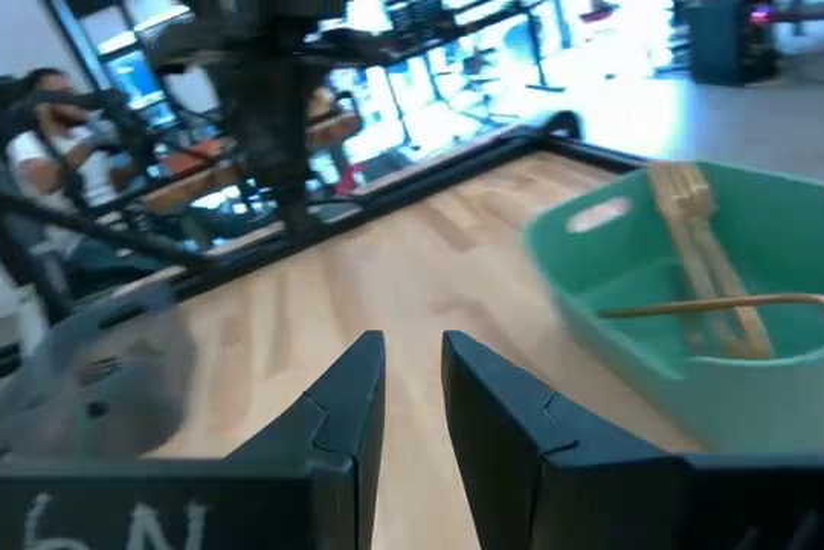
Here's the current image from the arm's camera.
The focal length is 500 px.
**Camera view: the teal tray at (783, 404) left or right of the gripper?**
right

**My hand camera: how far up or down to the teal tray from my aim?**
6.3 cm down

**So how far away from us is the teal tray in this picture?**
19.8 cm

